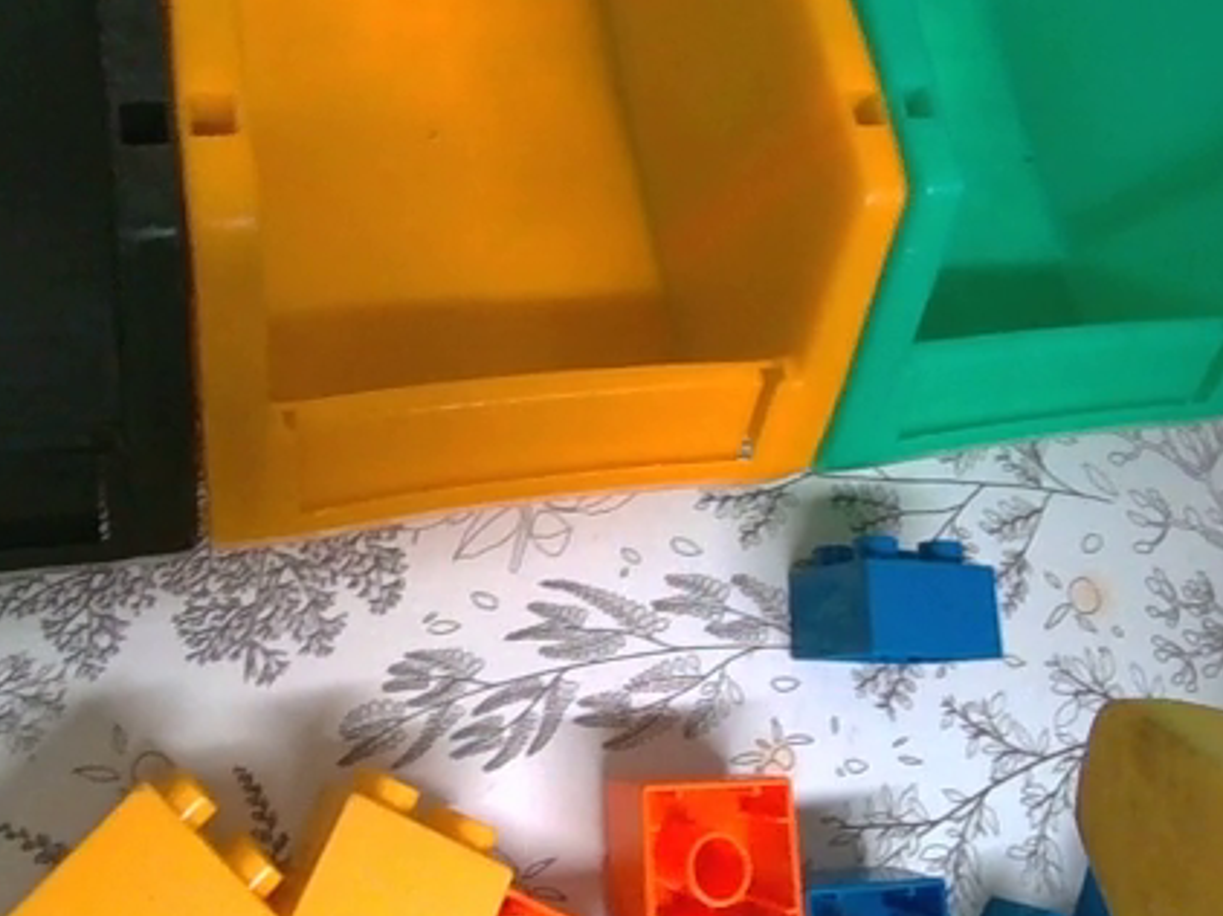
1. Between the blue lego located at column 870, row 604 and the yellow brick located at column 392, row 908, which has the smaller pixel column number, counting from the image's left edge: the yellow brick located at column 392, row 908 or the blue lego located at column 870, row 604?
the yellow brick
2. A person faces the camera. To push the yellow brick located at column 392, row 908 toward the blue lego located at column 870, row 604, which way should they slide it, their left or right?
left
